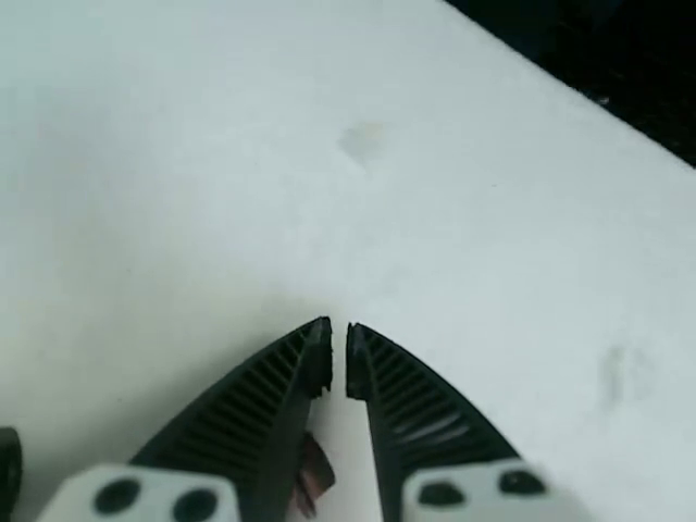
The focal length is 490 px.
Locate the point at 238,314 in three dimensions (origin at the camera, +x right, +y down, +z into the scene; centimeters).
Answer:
(-3.9, 1.7, 16.0)

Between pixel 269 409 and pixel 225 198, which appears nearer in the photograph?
pixel 269 409

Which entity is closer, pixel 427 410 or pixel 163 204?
pixel 427 410

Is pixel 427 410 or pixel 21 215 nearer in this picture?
pixel 427 410

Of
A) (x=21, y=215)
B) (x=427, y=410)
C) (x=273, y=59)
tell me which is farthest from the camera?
(x=273, y=59)

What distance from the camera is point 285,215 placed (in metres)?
0.179

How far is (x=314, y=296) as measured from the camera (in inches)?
6.73

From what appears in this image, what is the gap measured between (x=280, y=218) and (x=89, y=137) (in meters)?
0.068

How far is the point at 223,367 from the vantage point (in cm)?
15.3

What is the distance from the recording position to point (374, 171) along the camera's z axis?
200mm

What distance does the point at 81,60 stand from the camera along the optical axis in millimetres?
175

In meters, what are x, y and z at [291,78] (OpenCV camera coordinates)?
(-0.027, -0.075, 0.203)

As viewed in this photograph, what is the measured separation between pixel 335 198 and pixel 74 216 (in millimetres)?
88

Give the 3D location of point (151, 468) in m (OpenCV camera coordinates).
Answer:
(-0.034, 0.034, 0.082)

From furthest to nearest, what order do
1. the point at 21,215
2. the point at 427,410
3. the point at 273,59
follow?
the point at 273,59
the point at 21,215
the point at 427,410

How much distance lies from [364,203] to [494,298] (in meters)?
0.064

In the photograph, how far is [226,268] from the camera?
0.164m

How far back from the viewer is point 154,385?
0.144 meters

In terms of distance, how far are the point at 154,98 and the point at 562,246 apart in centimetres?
17.7

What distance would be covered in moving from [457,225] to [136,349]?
5.03 inches

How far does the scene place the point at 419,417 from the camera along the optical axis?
96 mm

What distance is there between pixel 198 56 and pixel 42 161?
7.1 centimetres

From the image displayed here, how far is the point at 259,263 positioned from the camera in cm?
16.9
